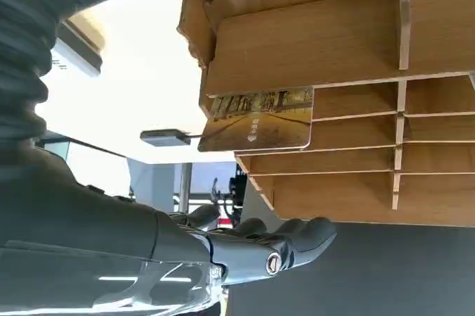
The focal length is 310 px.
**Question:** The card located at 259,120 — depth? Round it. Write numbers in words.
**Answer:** fifteen centimetres

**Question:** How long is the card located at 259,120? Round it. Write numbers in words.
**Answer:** five centimetres

